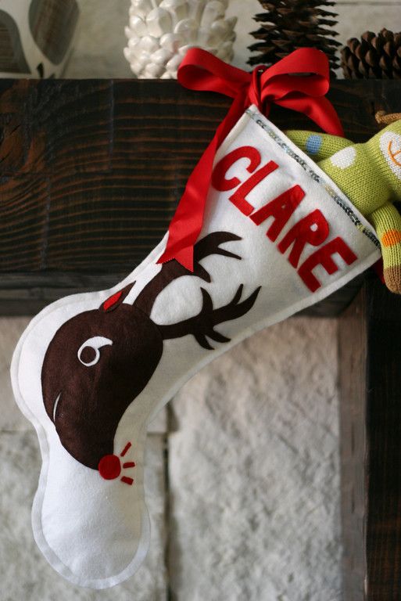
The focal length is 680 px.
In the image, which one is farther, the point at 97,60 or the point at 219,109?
the point at 97,60

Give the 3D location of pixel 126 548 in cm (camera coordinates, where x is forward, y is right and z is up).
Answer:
(72, -8, -26)

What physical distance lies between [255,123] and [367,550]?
0.52 m

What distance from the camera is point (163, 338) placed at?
0.70 meters

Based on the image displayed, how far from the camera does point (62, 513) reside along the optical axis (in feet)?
2.31

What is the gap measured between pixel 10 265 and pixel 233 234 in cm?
26

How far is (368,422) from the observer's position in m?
0.81

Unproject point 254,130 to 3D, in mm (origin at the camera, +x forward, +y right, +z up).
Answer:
(731, 58, 183)

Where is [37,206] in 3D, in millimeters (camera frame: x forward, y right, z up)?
(766, -183, 106)

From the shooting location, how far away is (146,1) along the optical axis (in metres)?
0.80

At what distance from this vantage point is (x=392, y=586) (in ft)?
2.68

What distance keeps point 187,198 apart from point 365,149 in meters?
0.19

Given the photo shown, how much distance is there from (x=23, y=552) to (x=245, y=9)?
2.85ft

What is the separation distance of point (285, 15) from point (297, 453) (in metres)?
0.59

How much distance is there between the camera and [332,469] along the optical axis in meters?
0.99

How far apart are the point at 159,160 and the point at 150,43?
150 mm

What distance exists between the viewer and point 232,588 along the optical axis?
96 centimetres

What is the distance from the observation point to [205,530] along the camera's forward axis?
0.97 meters

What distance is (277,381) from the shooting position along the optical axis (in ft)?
3.28

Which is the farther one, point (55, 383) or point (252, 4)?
point (252, 4)

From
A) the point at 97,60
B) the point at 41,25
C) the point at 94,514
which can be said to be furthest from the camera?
the point at 97,60

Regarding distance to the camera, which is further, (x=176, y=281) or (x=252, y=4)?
(x=252, y=4)

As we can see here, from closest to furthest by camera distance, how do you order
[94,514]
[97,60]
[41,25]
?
1. [94,514]
2. [41,25]
3. [97,60]
